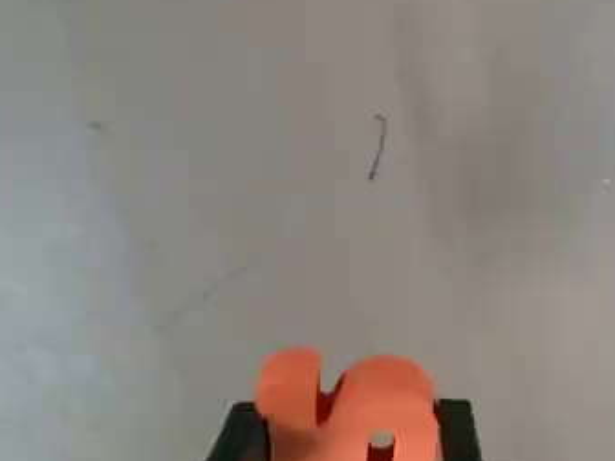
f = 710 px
How far into the scene is pixel (469, 33), counting from the camera? In centimeters, please. Digits only. 19.8
Any idea how far pixel (251, 300) is from pixel (438, 352)? In centimeters, please. Digits only. 6.3
How far into the scene is pixel (251, 300), counting from the camera? In centimeters, please. Digits only. 23.6
